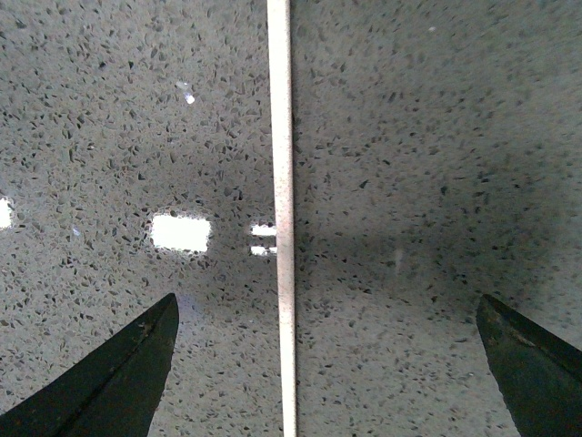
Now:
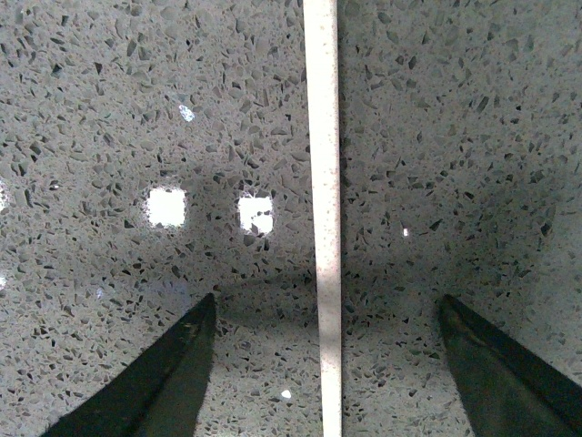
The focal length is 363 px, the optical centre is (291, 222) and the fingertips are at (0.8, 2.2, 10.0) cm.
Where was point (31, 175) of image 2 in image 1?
[75, 138]
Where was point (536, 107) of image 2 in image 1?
[429, 100]
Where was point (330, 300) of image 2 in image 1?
[284, 239]
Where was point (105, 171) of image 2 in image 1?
[128, 137]
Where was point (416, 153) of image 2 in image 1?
[348, 130]
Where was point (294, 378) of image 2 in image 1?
[258, 307]
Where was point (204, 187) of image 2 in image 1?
[197, 150]
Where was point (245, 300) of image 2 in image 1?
[223, 240]
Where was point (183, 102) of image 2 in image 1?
[186, 90]
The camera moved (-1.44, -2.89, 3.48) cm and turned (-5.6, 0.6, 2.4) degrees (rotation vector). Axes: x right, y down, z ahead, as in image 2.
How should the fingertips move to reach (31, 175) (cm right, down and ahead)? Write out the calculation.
Same point in image 1: (75, 138)
Lens distortion: small
Without the rotation = (75, 138) rotated by (5.6, -0.6, -2.4) degrees = (60, 109)
Shift in y = 109 - 175 = -66 px
Pixels from centre = 109 - 222 = -113 px
Depth = (focal length * move down - pixels from centre * move ahead) / shift = (363 * (-2.89) - (-113) * 3.48) / (-66) = (-1049.07 - (-393.24)) / (-66) = -655.83 / (-66) = 9.9 cm
Right of the camera = (x - centre x) * depth / focal length = (31 - 291) * 9.9 / 363 = -7.1 cm
Down from the camera = (y - centre y) * depth / focal length = (175 - 222) * 9.9 / 363 = -1.3 cm
Offset = (right, down, depth) - fingertips = (-7.1, -1.3, 9.9) - (0.8, 2.2, 10.0) = (-7.9, -3.5, -0.1) cm
Would the fingertips close on that exact spot? no
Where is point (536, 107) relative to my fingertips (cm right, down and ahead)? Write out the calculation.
Same point in image 1: (429, 100)
Lens distortion: small
Without the rotation = (429, 100) rotated by (5.6, -0.6, -2.4) degrees = (424, 54)
Shift in x = 424 - 536 = -112 px
Pixels from centre = 424 - 291 = 133 px
Depth = (focal length * move right - pixels from centre * move ahead) / shift = (363 * (-1.44) - 133 * 3.48) / (-112) = (-522.72 - 462.84) / (-112) = -985.56 / (-112) = 8.8 cm
Right of the camera = (x - centre x) * depth / focal length = (536 - 291) * 8.8 / 363 = 5.9 cm
Down from the camera = (y - centre y) * depth / focal length = (107 - 222) * 8.8 / 363 = -2.8 cm
Offset = (right, down, depth) - fingertips = (5.9, -2.8, 8.8) - (0.8, 2.2, 10.0) = (5.1, -5.0, -1.2) cm
Would the fingertips close on that exact spot? no
